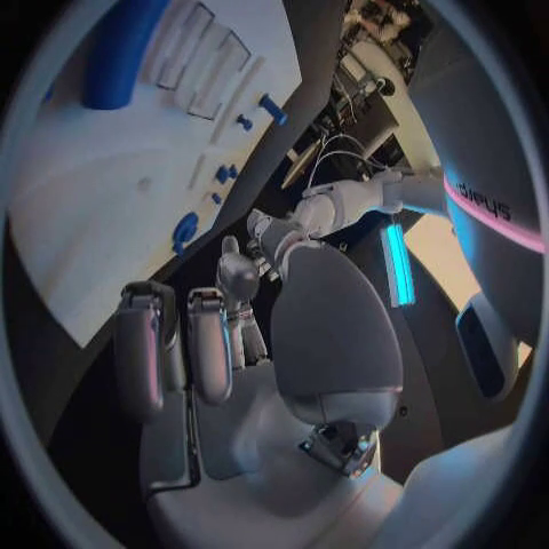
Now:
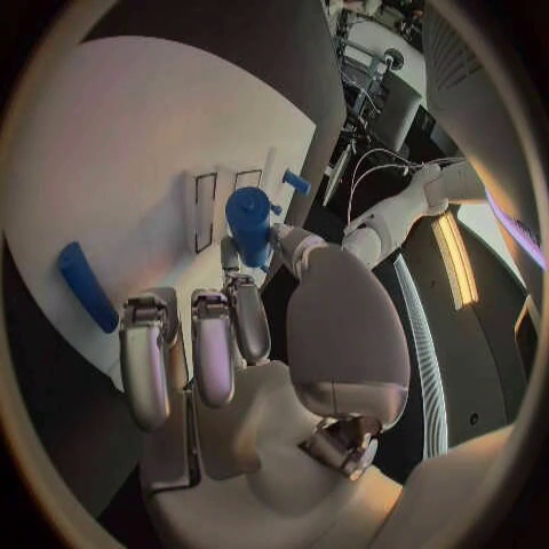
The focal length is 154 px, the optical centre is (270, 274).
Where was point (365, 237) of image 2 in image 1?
[321, 202]
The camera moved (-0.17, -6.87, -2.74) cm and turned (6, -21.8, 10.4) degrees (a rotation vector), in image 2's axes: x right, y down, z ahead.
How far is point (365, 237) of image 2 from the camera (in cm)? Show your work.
Match in image 1: (321, 202)
Lens distortion: too large to triangulate
Depth ≈ 31.5 cm
